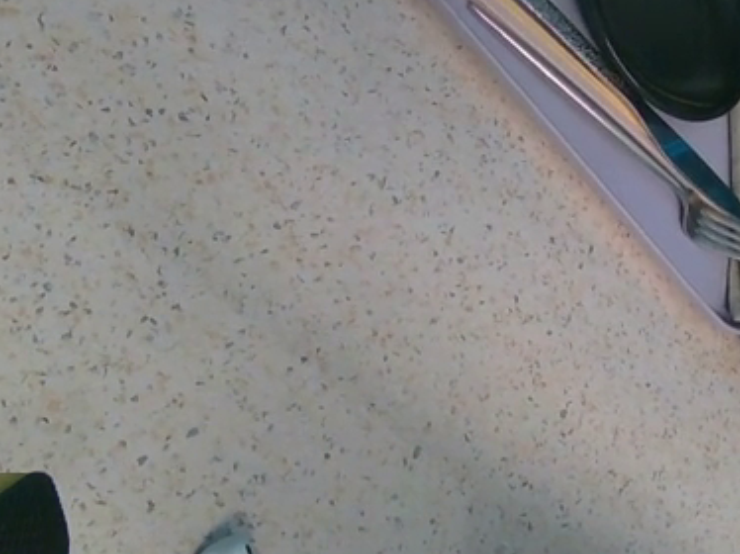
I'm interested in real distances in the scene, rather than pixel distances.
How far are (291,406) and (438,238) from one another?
0.10 meters

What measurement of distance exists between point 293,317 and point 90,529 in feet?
0.33

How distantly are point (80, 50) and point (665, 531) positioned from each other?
0.35m

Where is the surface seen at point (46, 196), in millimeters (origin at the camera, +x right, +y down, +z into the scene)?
(-107, -27, 261)

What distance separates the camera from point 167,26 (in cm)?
28.6

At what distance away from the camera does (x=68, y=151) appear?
0.869 ft

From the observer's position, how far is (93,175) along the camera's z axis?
26.9 centimetres

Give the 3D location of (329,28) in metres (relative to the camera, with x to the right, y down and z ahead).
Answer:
(-0.017, -0.104, 0.320)

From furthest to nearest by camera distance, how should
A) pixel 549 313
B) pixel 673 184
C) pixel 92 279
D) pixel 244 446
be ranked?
pixel 673 184, pixel 549 313, pixel 244 446, pixel 92 279

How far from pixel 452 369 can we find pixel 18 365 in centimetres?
17.0

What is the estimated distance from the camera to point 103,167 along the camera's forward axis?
270 mm

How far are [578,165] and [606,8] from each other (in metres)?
0.09

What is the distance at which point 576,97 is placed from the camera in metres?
0.38

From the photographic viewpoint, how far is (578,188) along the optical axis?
0.39 meters

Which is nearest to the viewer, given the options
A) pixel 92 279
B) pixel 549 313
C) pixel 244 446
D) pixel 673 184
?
pixel 92 279

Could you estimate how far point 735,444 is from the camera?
432 mm

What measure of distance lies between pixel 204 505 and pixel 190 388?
41 millimetres

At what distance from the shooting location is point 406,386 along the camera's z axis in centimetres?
32.4

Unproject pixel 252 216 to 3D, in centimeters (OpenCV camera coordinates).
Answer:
(-4.4, -2.3, 29.6)

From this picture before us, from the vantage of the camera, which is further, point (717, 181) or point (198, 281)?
point (717, 181)

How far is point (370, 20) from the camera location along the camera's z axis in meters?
0.33

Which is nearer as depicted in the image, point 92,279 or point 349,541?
point 92,279
